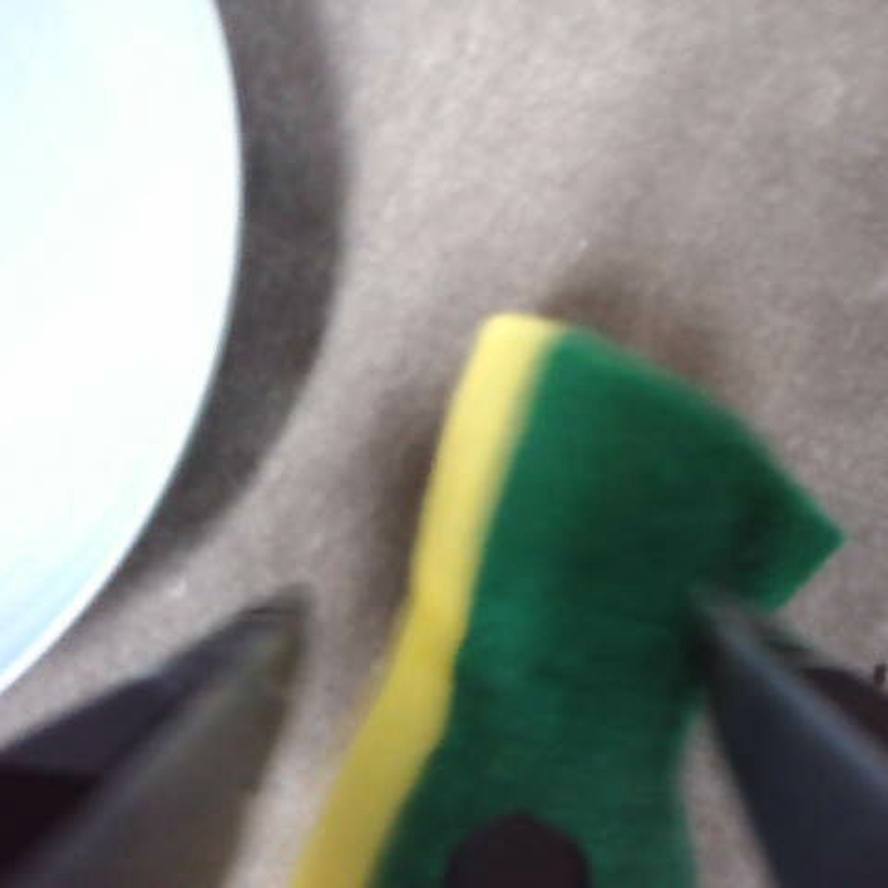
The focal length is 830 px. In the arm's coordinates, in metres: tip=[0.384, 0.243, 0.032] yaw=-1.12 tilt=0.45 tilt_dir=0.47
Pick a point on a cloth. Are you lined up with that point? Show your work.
Cloth: pixel (591, 648)
Where the gripper would land: (502, 602)
Gap right in the picture ≈ 0.014 m
Gap up in the picture ≈ -0.007 m
Picture right, in the arm's axes = (cos(yaw), sin(yaw)) = (cos(-1.12), sin(-1.12)) = (0.436, -0.900)
Picture up, in the arm's axes = (-sin(yaw), cos(yaw)) = (0.900, 0.436)
Move = gap right × picture right + gap up × picture up = 0.014 × (0.436, -0.900) + (-0.007) × (0.900, 0.436) = (0.000, -0.016) m
Goal = tip + move = (0.384, 0.243) + (0.000, -0.016) = (0.384, 0.227) m
Distance to move = √(0.000² + (-0.016)²) = 0.016 m
Lined up (within 0.02 m)? 0.016 < 0.02, so yes
